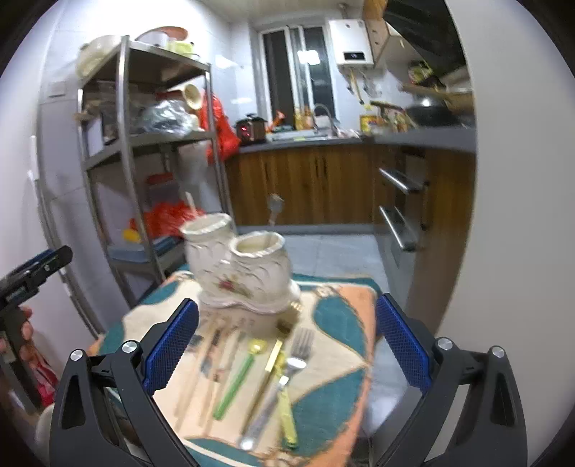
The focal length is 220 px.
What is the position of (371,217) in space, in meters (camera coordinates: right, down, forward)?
(0.670, -0.160, 1.693)

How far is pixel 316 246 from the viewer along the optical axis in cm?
168.4

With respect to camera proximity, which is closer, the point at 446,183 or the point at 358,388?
the point at 358,388

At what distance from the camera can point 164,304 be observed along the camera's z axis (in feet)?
1.252

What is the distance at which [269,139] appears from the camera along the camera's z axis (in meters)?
1.989

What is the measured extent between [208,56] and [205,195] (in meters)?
1.255

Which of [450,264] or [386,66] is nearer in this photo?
[450,264]

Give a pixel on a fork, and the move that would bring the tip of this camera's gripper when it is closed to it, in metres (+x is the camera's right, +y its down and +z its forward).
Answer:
(284, 377), offset (-0.006, 0.136, 0.104)

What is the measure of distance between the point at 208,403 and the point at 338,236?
169.4cm

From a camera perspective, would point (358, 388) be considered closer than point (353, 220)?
Yes

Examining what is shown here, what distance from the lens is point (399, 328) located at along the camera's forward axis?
0.079m

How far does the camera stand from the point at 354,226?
5.750 feet

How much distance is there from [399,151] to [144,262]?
3.482 ft

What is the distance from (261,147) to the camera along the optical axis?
163.4 cm

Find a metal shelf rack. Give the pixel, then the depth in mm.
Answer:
(126, 151), 494 mm

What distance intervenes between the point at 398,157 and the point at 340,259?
82.6 cm

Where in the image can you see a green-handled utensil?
(235, 381)

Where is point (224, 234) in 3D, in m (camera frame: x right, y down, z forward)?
(-0.096, -0.005, 0.324)

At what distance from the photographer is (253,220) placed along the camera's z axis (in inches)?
76.41

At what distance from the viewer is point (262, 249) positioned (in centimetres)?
35.7
